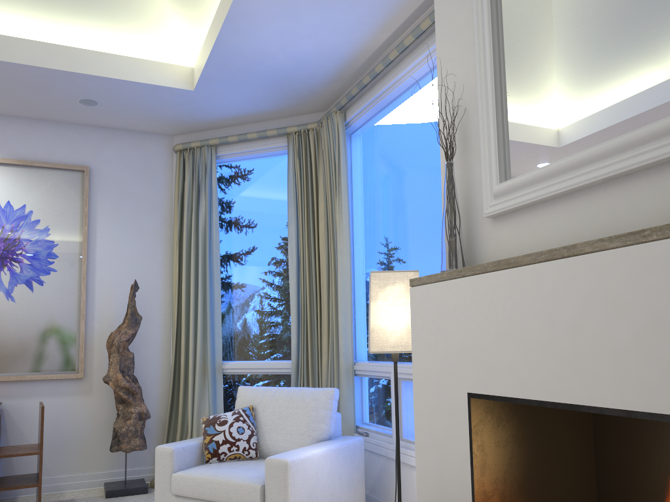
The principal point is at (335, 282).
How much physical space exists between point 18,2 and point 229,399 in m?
2.68

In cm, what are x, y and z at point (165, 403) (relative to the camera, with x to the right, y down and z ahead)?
(-120, 86, 411)

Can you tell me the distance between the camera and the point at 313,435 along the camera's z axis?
9.31 feet

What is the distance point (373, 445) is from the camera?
315 centimetres

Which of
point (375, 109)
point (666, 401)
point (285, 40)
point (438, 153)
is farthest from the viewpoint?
point (375, 109)

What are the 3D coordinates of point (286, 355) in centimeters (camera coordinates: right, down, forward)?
(-33, 50, 394)

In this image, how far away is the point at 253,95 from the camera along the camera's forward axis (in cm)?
367

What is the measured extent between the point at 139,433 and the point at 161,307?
903 mm

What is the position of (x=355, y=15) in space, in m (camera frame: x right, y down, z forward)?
(0.10, -1.29, 2.79)

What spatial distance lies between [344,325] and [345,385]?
1.16 ft

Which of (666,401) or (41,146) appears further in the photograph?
(41,146)

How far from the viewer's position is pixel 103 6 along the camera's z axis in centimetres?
330

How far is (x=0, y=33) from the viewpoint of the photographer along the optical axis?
3284 millimetres

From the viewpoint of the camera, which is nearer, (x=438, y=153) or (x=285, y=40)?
(x=438, y=153)

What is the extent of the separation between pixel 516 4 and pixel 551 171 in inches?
20.8

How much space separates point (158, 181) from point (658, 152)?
145 inches

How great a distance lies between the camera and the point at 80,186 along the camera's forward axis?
159 inches

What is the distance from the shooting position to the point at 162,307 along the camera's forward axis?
13.7ft

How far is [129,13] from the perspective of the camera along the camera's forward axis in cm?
336

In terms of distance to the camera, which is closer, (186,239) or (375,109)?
(375,109)

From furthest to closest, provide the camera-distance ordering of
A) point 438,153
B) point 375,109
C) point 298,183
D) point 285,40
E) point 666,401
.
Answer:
point 298,183 > point 375,109 > point 285,40 > point 438,153 > point 666,401

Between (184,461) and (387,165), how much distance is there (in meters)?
1.90

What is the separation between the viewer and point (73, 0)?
3.24 m
